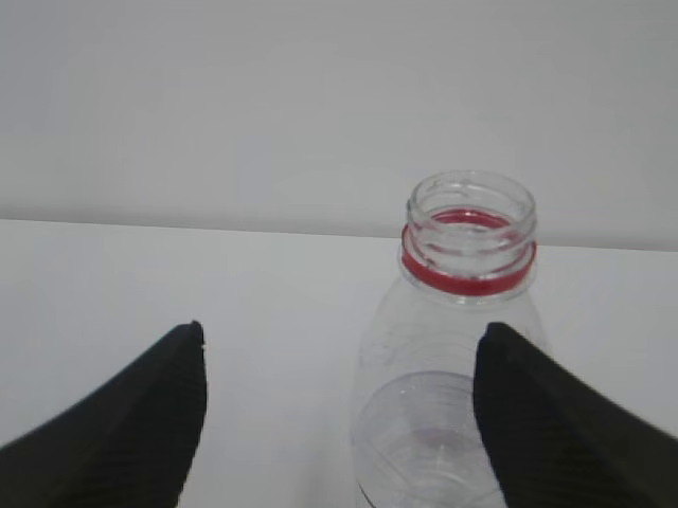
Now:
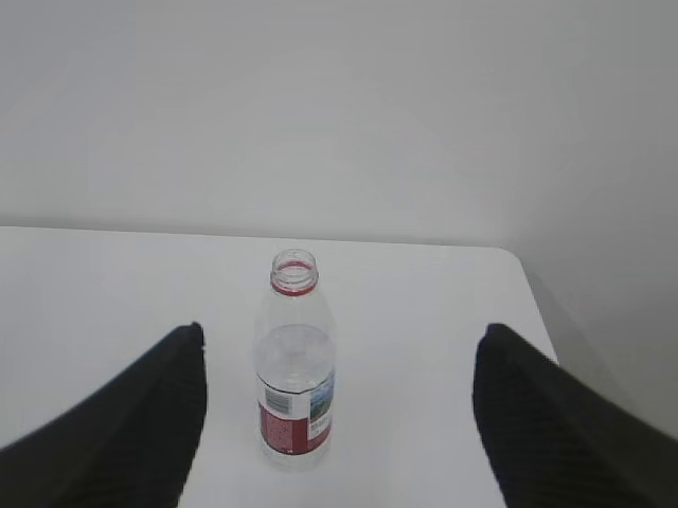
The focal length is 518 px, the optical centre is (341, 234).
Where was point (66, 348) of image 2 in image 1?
[60, 395]
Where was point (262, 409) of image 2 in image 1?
out of view
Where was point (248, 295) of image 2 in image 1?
[336, 320]
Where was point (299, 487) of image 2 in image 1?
out of view
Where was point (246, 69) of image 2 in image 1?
out of view
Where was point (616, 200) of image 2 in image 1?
out of view
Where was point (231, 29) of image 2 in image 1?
out of view
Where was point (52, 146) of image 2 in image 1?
[76, 111]
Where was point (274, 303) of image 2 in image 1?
[412, 314]
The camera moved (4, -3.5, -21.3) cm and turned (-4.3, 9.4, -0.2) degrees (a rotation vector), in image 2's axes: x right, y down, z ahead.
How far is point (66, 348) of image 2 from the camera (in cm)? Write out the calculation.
Match in image 1: (60, 395)
Lens distortion: small
Without the rotation = (60, 395) rotated by (4.3, -9.4, 0.2) degrees = (-55, 367)
Shift in x = -55 − 66 = -121 px
Pixels from centre = -55 − 341 = -396 px
Depth = (focal length × move right − pixels from centre × move ahead) / shift = (518 × 4 − (-396) × (-21.3)) / (-121) = (2072 − 8434.8) / (-121) = -6362.8 / (-121) = 52.6 cm
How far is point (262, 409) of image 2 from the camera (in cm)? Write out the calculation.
Match in image 1: out of view, so can't triangulate
Depth ≈ 39.9 cm
